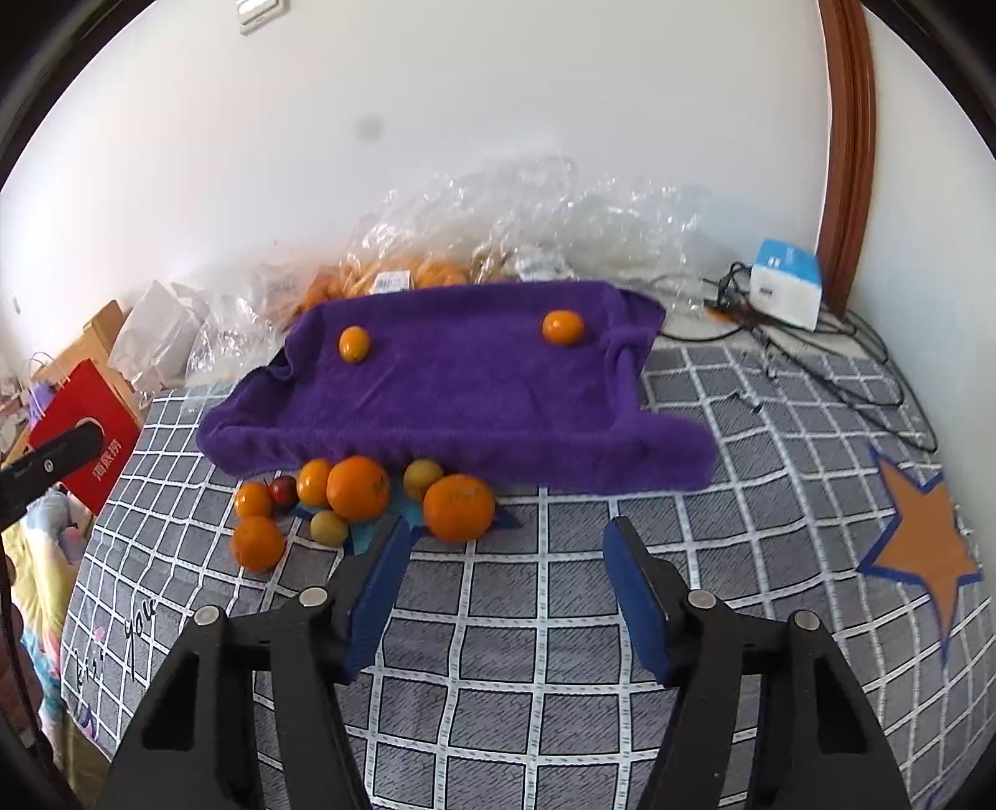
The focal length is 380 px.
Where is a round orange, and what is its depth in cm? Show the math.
Position in the image: (458, 507)
Endpoints: (422, 508), (494, 508)
Size in the image = 494 − 422 = 72 px
Physical size ≈ 4.1 cm
Distance from the camera = focal length × physical size / size in the image = 380 × 4.1 / 72 = 21.6 cm
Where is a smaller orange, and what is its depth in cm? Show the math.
Position in the image: (561, 324)
Endpoints: (541, 328), (584, 328)
Size in the image = 584 − 541 = 43 px
Physical size ≈ 3.7 cm
Distance from the camera = focal length × physical size / size in the image = 380 × 3.7 / 43 = 32.7 cm
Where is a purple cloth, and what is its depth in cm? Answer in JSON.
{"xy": [461, 384], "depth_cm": 31.2}
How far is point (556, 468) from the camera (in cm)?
22.8
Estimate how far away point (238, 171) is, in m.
0.398
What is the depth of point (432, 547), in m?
0.219
